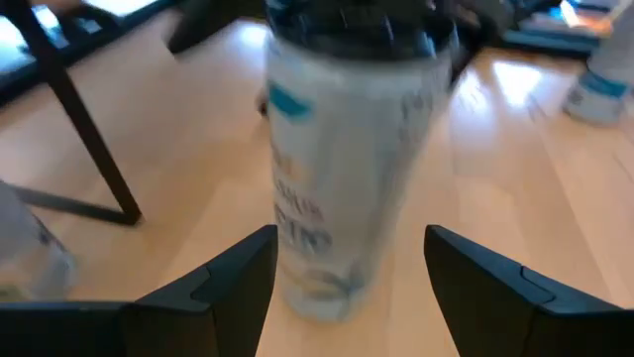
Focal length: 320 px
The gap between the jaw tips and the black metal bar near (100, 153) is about 15.2 cm.
